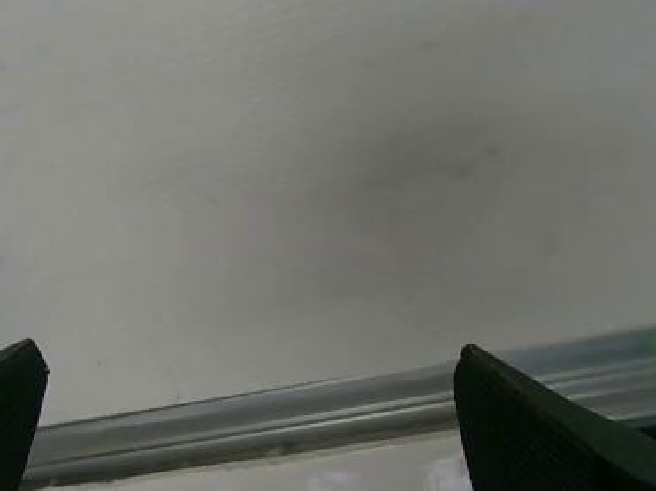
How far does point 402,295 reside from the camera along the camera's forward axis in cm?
33.6

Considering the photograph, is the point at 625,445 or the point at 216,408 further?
the point at 216,408

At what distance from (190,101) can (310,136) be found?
5.3cm

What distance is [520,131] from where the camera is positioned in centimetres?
29.2

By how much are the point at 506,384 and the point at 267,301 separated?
0.756 ft

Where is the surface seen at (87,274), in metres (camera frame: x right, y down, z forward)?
(-0.121, 0.015, 0.339)

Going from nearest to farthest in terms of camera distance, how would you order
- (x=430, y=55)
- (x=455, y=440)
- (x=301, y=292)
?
(x=430, y=55), (x=301, y=292), (x=455, y=440)

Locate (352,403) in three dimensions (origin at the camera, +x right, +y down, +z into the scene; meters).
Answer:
(0.013, 0.086, 0.373)

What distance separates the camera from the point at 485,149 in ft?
0.97

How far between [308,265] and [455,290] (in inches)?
2.77

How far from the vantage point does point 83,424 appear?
0.39m

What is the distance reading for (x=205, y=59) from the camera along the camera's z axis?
283 mm

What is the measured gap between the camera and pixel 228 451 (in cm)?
39.7

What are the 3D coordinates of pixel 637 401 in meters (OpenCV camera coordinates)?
(0.156, 0.079, 0.357)

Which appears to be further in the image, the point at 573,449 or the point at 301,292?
the point at 301,292

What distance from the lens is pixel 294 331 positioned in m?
0.35

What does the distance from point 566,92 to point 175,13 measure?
15.8 centimetres

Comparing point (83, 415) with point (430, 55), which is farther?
point (83, 415)

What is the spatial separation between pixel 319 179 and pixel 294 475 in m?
0.19

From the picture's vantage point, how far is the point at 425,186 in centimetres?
30.7

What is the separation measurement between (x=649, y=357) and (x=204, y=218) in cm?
22.6

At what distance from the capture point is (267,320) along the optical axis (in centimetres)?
34.8

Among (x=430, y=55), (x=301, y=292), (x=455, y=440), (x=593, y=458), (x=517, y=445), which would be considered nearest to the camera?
(x=593, y=458)
